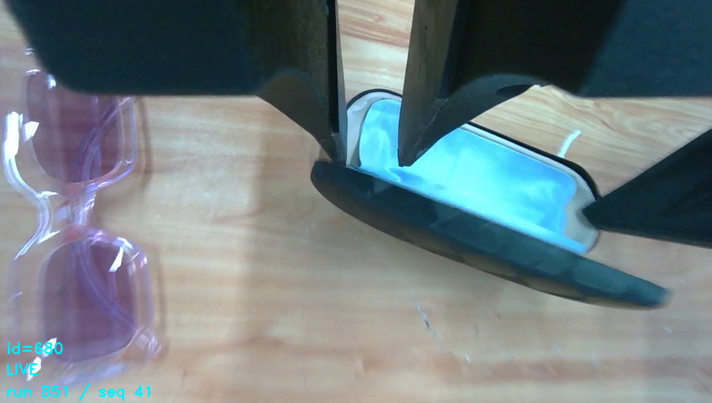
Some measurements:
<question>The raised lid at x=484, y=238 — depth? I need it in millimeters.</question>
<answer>141</answer>
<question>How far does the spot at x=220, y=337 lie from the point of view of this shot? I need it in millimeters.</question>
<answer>184</answer>
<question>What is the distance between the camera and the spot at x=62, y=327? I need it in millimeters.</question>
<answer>165</answer>
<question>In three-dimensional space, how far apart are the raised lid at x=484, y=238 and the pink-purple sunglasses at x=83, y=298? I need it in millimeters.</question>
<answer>184</answer>
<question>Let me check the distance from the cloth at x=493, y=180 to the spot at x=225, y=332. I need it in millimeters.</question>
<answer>164</answer>
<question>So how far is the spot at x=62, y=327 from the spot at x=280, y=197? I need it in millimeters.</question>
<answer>117</answer>
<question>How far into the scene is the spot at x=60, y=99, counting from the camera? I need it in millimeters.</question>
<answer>171</answer>
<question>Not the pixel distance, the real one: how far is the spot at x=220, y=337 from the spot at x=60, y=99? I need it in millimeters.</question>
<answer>140</answer>
